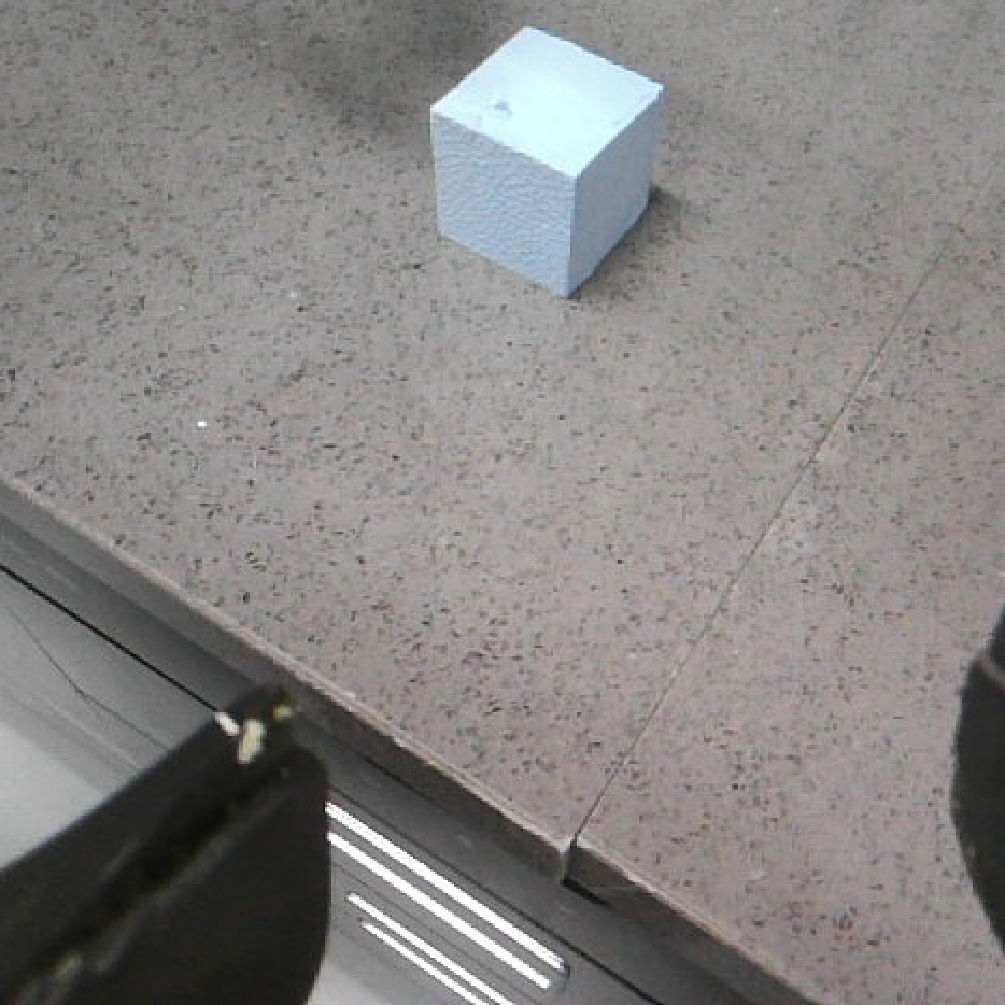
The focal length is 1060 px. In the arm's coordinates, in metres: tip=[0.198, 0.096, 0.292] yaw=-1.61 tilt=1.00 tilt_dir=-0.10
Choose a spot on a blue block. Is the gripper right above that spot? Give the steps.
Blue block: at (543, 138)
Spot straight below the gripper: below the picture
Offset right in the picture ≈ -0.017 m
Offset up in the picture ≈ 0.262 m
Picture right, in the arm's axes = (cos(yaw), sin(yaw)) = (cos(-1.61), sin(-1.61)) = (-0.039, -0.999)
Picture up, in the arm's axes = (-sin(yaw), cos(yaw)) = (0.999, -0.039)
Move = offset right × picture right + offset up × picture up = -0.017 × (-0.039, -0.999) + 0.262 × (0.999, -0.039) = (0.262, 0.007) m
Target = tip + move = (0.198, 0.096) + (0.262, 0.007) = (0.460, 0.103) m
Length of the move = √(0.262² + 0.007²) = 0.262 m
Lined up (within 0.02 m)? 0.262 ≥ 0.02, so no
